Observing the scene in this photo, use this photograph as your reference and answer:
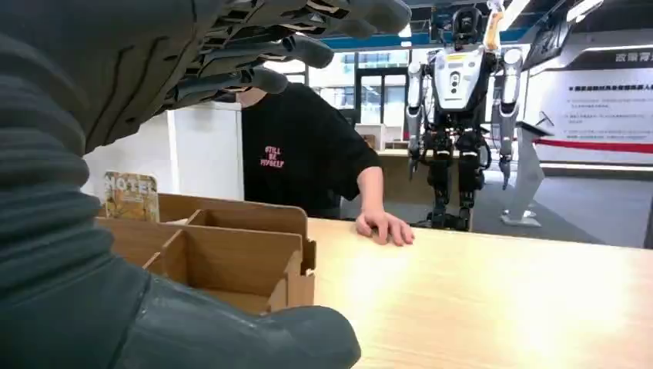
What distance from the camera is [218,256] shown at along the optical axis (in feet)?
0.860

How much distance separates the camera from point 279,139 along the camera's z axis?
0.966 m

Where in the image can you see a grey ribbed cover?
(45,185)

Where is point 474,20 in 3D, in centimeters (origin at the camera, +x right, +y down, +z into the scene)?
(100.0, -120.9, 234.1)

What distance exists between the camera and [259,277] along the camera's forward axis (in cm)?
26.2

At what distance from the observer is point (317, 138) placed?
3.162 ft

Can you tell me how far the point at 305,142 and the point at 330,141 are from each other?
7.4 cm

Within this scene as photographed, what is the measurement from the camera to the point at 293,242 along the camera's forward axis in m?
0.249

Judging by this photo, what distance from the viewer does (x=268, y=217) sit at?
0.276 meters

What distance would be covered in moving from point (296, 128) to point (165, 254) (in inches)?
29.86

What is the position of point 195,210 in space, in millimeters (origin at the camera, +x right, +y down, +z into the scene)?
(-121, 18, 290)

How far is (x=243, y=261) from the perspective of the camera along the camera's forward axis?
260 mm

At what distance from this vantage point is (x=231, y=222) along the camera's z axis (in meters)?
0.284
